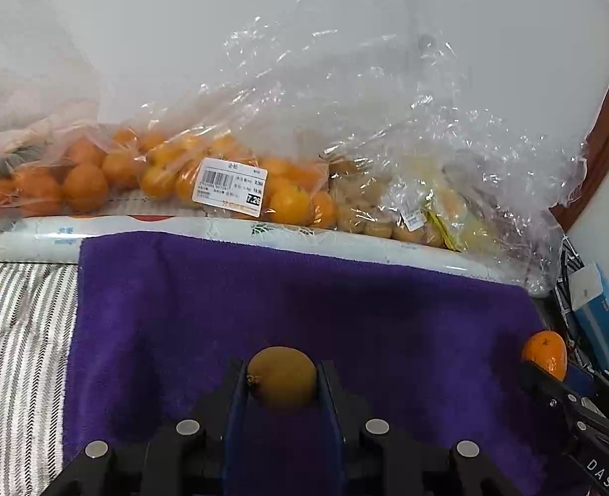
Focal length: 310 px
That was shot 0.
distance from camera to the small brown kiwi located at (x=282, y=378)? The small brown kiwi located at (x=282, y=378) sits about 10.2 centimetres away.
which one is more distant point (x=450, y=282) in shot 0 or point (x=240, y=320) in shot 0 Point (x=450, y=282) in shot 0, it's more distant.
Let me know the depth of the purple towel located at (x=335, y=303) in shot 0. Somewhere near 18.6 centimetres.
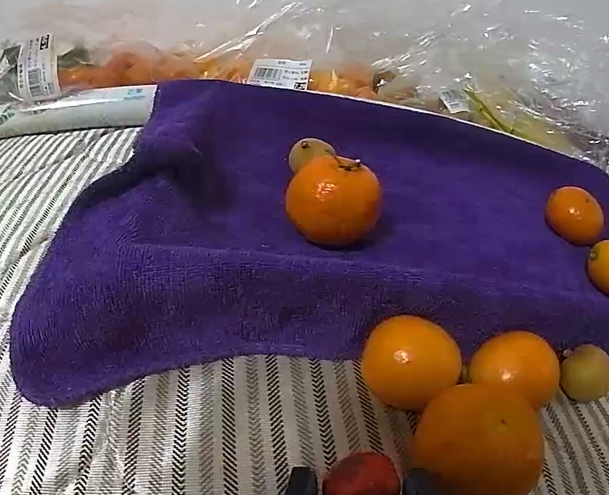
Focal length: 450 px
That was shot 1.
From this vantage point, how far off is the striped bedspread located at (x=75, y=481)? 10.8 centimetres or so.
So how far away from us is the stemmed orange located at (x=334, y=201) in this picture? It's 19.2 centimetres away.
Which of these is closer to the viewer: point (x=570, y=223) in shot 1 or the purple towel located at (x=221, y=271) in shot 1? Pretty sure it's the purple towel located at (x=221, y=271) in shot 1.
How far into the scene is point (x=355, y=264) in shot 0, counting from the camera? Around 18.8 centimetres.
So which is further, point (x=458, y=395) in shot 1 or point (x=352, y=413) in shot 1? Point (x=352, y=413) in shot 1 is the more distant one.
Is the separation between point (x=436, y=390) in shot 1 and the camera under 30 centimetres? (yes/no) Yes
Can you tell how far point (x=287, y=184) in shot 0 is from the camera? I'd estimate 23.4 centimetres.
